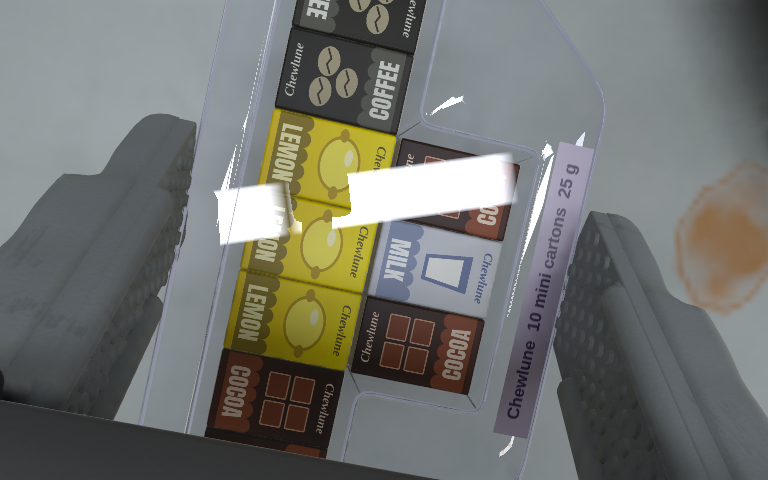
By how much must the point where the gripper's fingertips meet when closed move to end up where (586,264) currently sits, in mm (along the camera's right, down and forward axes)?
(40, 8, -8)

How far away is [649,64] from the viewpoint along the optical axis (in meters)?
0.284

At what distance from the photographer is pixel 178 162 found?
0.430 ft

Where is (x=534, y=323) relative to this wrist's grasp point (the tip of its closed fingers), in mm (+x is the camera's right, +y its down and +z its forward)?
(31, 21, 0)

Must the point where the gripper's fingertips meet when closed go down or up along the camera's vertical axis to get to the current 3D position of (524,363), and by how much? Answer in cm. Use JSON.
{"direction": "down", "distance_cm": 2.9}

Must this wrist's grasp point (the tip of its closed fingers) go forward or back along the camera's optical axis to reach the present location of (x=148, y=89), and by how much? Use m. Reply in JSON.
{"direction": "forward", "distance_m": 0.115}

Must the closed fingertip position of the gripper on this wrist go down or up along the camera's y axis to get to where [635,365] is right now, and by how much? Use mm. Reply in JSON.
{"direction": "down", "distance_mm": 22}

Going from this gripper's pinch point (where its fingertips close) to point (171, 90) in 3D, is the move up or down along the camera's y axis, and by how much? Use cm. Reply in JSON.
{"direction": "up", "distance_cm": 5.1}

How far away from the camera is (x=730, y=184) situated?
0.947 feet

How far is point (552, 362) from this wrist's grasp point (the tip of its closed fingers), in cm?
15.9

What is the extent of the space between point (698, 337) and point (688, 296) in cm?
18.8

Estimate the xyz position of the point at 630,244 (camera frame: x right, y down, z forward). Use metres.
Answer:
(0.047, 0.001, 0.139)

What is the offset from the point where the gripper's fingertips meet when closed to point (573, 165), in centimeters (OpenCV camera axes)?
(3.9, -1.2, -0.2)

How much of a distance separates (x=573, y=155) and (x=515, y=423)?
0.057 m

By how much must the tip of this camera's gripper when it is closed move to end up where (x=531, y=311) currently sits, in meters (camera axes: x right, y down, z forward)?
(0.031, 0.018, 0.000)

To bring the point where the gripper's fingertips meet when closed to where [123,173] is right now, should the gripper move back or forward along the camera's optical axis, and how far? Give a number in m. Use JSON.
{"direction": "back", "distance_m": 0.035}

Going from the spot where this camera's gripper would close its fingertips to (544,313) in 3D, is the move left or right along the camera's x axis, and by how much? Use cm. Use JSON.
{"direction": "right", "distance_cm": 3.4}

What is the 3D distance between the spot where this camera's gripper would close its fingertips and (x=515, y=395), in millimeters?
45

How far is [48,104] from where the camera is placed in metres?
0.266
